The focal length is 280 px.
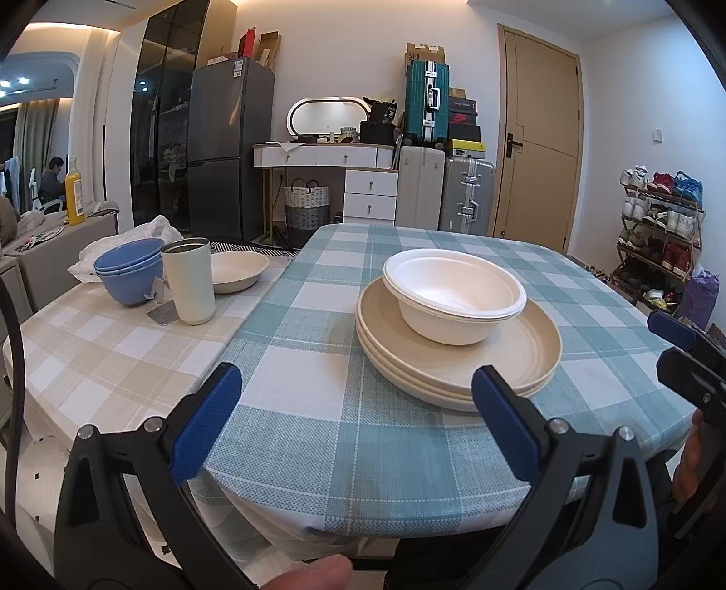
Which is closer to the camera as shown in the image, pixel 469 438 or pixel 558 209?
pixel 469 438

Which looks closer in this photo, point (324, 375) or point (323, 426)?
point (323, 426)

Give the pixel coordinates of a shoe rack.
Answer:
(657,236)

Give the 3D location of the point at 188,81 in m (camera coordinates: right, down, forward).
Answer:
(-1.705, -2.070, 1.818)

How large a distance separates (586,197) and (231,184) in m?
3.79

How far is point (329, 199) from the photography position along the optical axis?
2.32 metres

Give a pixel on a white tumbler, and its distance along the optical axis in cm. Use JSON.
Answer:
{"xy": [188, 282], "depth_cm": 44.8}

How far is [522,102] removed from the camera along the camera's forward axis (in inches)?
83.94

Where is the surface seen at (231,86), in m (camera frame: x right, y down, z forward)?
(-1.082, -1.711, 1.736)

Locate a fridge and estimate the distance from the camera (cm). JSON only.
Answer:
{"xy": [226, 150], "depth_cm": 196.2}

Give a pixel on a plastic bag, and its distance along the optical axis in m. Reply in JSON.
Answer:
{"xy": [135, 236], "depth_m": 0.649}

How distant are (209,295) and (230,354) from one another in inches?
10.98

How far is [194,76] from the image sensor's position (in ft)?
5.69

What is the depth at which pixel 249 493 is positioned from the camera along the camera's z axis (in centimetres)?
13.9

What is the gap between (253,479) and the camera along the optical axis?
15.0 cm

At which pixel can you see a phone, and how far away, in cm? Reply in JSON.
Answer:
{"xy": [164, 312], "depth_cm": 50.7}

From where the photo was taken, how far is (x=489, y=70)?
201.9 centimetres

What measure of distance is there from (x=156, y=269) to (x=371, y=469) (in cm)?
61.9

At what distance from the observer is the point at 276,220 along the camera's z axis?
8.251 feet

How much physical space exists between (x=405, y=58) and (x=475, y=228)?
169.2 centimetres

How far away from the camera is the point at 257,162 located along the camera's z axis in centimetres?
211.9

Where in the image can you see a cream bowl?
[238,272]

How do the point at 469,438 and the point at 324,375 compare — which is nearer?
the point at 469,438
